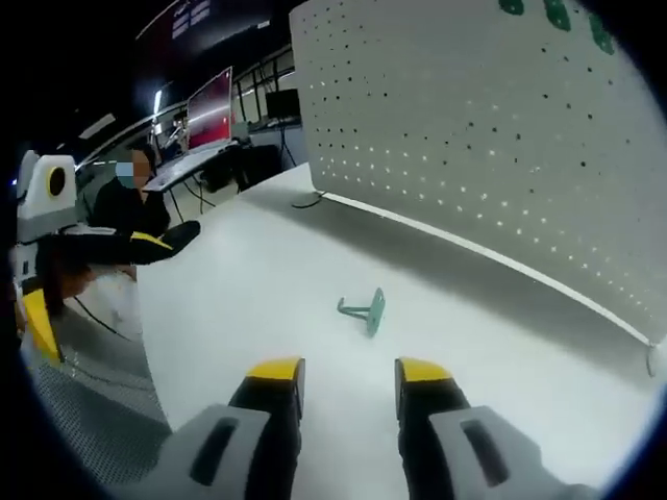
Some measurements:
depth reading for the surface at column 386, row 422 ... 12.1 cm
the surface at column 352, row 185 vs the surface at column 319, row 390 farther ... the surface at column 352, row 185
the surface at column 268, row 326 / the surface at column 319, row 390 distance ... 8.2 cm
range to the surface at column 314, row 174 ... 37.9 cm
